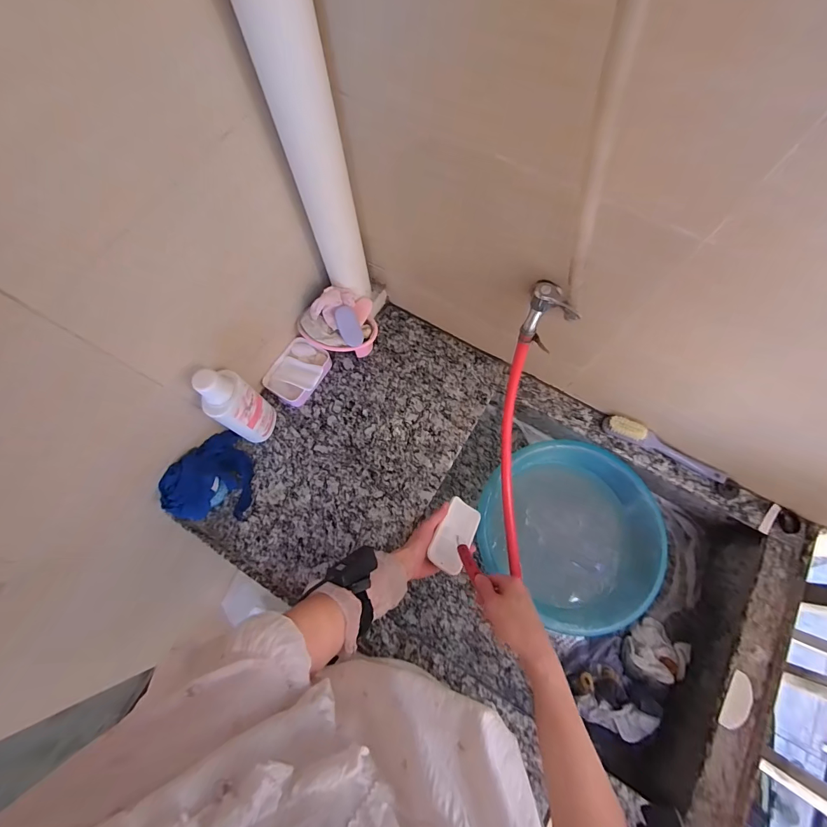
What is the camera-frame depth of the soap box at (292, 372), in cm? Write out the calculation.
Opposite edges: (323, 350), (284, 403)
True size across the line of sight ≈ 13.4 cm
Size in pixels = √((323 − 284)² + (403 − 350)²) = 66 px
Focal length ≈ 370 px
Distance from the camera = focal length × true size ÷ size in pixels = 370 × 13.4 ÷ 66 = 75.1 cm
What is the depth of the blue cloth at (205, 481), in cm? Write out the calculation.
Opposite edges: (160, 479), (253, 478)
True size across the line of sight ≈ 16.6 cm
Size in pixels = √((253 − 160)² + (479 − 478)²) = 93 px
Distance from the camera = focal length × true size ÷ size in pixels = 370 × 16.6 ÷ 93 = 66.0 cm
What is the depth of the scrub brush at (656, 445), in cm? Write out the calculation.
Opposite edges: (604, 418), (727, 476)
True size across the line of sight ≈ 25.5 cm
Size in pixels = √((727 − 604)² + (476 − 418)²) = 136 px
Distance from the camera = focal length × true size ÷ size in pixels = 370 × 25.5 ÷ 136 = 69.4 cm
